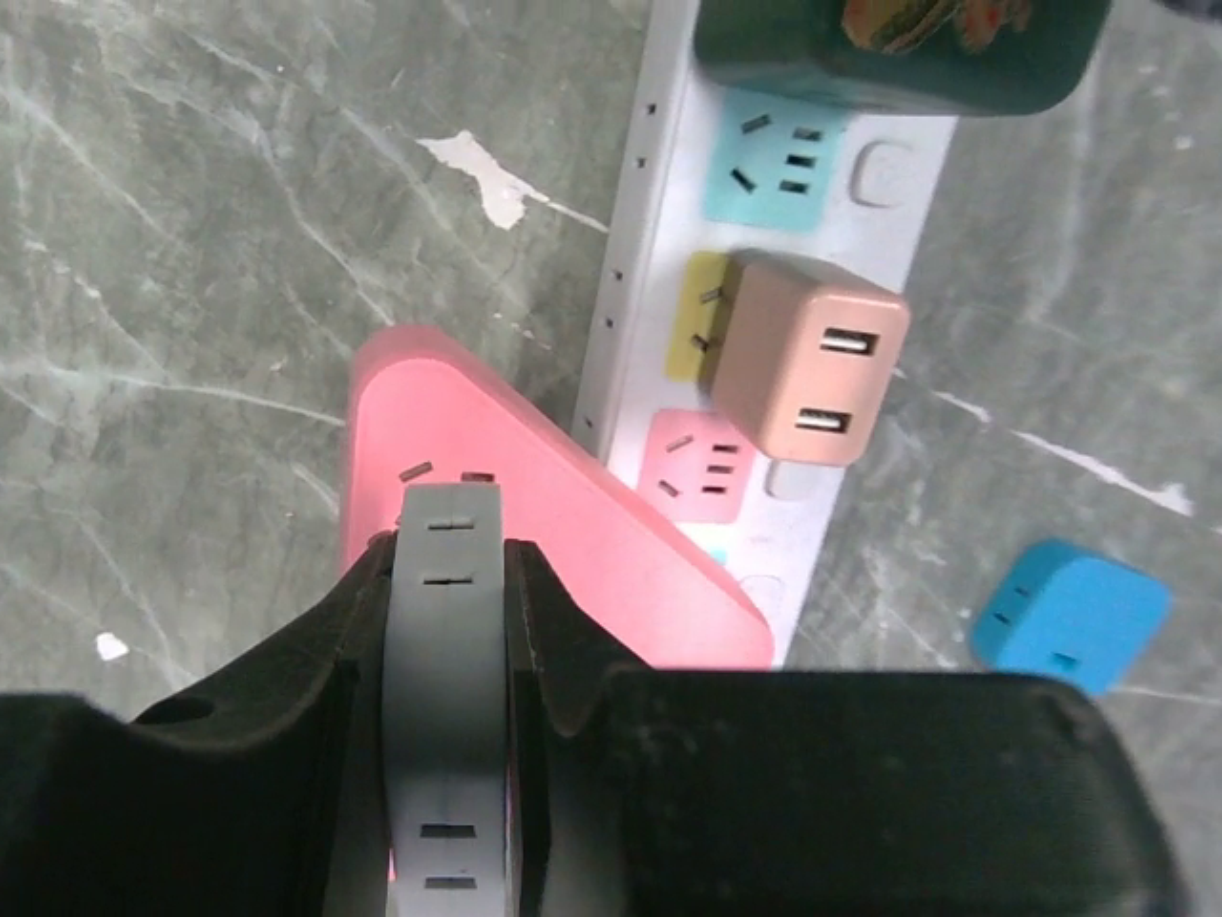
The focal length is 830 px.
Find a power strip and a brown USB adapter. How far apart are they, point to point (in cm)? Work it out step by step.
Power strip: pixel (642, 402), depth ≈ 22.1 cm
Brown USB adapter: pixel (806, 354), depth ≈ 17.3 cm
Gap across the image ≈ 2.7 cm
Depth gap = 22.1 − 17.3 = 4.8 cm
Straight-line distance = √(gap across the image² + depth gap²) = √(2.7² + 4.8²) = 5.5 cm
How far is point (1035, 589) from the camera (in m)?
0.303
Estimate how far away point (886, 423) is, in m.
0.277
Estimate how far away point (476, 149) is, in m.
0.218
